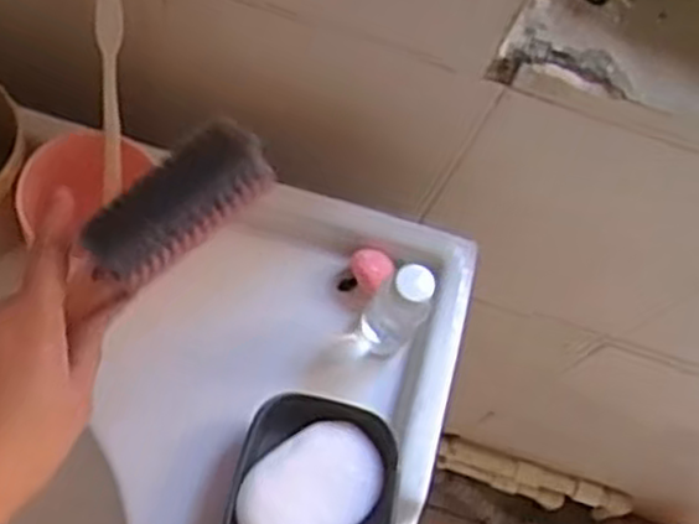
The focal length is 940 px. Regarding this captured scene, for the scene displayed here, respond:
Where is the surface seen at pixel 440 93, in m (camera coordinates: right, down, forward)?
(0.054, -0.101, 0.572)

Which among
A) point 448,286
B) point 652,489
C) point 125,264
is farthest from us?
point 652,489

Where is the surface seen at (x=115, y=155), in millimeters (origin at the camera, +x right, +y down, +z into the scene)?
(-131, -60, 523)

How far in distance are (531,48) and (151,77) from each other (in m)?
0.238

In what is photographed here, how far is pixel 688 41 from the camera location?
531mm

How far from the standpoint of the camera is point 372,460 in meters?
0.538

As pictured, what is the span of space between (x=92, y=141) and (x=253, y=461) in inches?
7.92

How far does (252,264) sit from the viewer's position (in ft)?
1.908

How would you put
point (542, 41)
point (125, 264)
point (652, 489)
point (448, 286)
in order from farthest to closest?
point (652, 489)
point (448, 286)
point (542, 41)
point (125, 264)

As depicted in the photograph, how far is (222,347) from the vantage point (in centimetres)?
57.0

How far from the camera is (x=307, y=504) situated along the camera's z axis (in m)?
0.526

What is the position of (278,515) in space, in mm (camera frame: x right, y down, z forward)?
(-40, 141, 522)

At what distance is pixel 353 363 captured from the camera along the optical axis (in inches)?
22.95

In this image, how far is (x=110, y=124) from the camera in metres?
0.517

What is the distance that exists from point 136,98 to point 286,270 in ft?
0.488

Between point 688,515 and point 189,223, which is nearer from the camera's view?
point 189,223

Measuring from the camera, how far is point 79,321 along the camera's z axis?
0.435 meters

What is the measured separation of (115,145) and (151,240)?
0.115m

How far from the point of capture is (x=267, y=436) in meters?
0.535

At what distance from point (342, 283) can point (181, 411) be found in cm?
12.7

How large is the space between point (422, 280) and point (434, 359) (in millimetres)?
74

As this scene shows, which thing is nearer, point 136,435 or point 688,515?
point 136,435

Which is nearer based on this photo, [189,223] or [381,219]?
[189,223]
